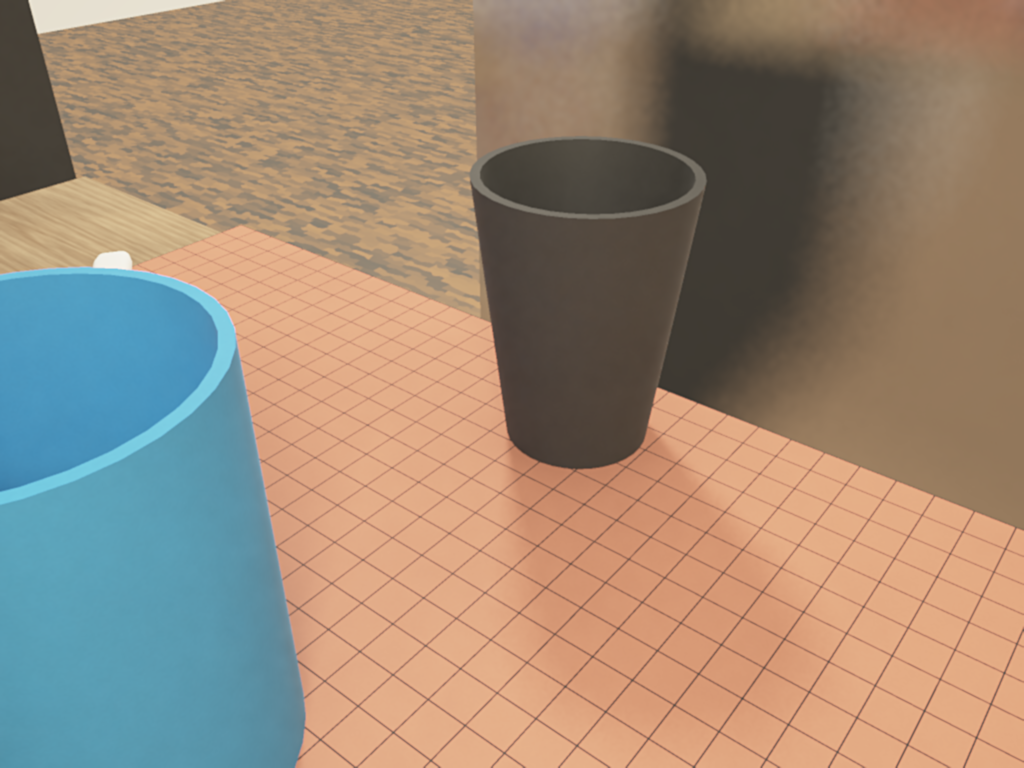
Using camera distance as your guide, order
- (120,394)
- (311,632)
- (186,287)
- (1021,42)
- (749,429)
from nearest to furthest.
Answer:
(186,287), (120,394), (311,632), (749,429), (1021,42)

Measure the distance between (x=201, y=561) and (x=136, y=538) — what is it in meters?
0.016

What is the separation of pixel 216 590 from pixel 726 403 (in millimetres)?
630

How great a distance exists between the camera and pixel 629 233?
0.243 meters

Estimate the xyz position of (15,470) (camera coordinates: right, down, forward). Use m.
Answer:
(-0.111, 0.019, 0.205)

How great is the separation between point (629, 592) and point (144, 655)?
5.35 inches

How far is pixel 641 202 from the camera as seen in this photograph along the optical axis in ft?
0.970

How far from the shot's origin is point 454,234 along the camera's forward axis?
2.321m

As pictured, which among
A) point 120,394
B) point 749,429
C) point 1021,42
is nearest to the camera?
point 120,394

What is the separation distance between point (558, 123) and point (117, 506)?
2.127 ft

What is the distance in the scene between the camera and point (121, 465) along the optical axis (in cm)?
13.6

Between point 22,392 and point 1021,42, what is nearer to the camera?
point 22,392

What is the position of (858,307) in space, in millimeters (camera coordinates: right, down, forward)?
(241, -53, 641)

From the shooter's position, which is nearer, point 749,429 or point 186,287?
point 186,287

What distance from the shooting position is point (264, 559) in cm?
17.9

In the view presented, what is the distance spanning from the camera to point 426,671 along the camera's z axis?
0.229 meters

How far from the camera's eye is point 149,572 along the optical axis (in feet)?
0.482

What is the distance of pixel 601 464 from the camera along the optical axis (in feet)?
0.973

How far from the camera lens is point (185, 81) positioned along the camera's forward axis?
11.686 feet

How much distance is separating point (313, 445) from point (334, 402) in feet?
0.085

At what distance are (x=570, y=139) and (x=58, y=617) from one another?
0.691 feet

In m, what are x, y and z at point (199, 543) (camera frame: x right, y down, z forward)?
(-0.053, 0.027, 0.155)
